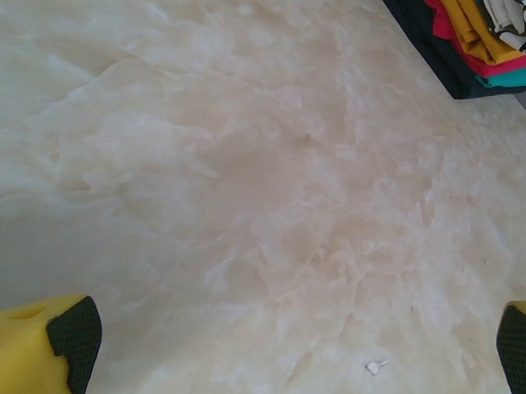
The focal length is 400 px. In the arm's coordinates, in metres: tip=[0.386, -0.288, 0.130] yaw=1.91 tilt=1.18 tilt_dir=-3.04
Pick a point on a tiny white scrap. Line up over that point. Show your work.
Tiny white scrap: pixel (377, 366)
Spot straight below the gripper: (167, 389)
Error right in the picture ≈ 0.114 m
Error up in the picture ≈ 0.021 m
Picture right, in the arm's axes = (cos(yaw), sin(yaw)) = (cos(1.91), sin(1.91)) = (-0.333, 0.943)
Picture up, in the arm's axes = (-sin(yaw), cos(yaw)) = (-0.943, -0.333)
Move = error right × picture right + error up × picture up = 0.114 × (-0.333, 0.943) + 0.021 × (-0.943, -0.333) = (-0.058, 0.101) m
Target = tip + move = (0.386, -0.288) + (-0.058, 0.101) = (0.328, -0.187) m
Length of the move = √((-0.058)² + 0.101²) = 0.116 m
Lined up before the move (within 0.02 m)? 0.116 ≥ 0.02, so no
